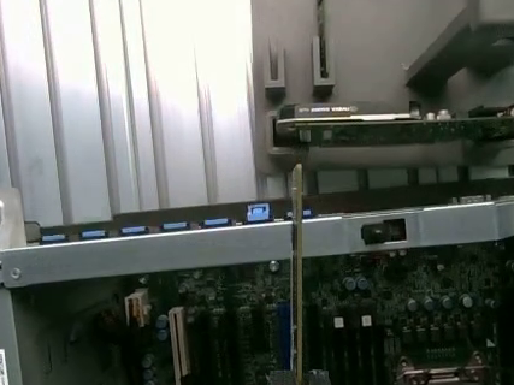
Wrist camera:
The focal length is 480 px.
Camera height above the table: 36.5 cm.
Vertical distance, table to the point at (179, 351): 1.5 cm.
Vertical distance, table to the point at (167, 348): 0.0 cm.
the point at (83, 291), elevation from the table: 7.3 cm.
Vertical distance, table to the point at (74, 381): 9.6 cm.
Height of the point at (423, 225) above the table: 15.4 cm.
